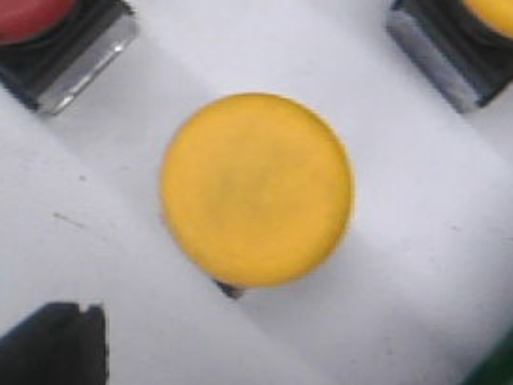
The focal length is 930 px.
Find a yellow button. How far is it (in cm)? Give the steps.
Pixel: (257, 187)
Endpoints: (161, 190), (351, 190)
Span in pixels = 351 - 161 = 190 px
Real span ≈ 3.7 cm
Depth = focal length × real span / span in pixels = 930 × 3.7 / 190 = 18.1 cm
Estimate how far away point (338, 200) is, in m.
0.183
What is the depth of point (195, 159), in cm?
18.0
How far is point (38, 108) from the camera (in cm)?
23.7
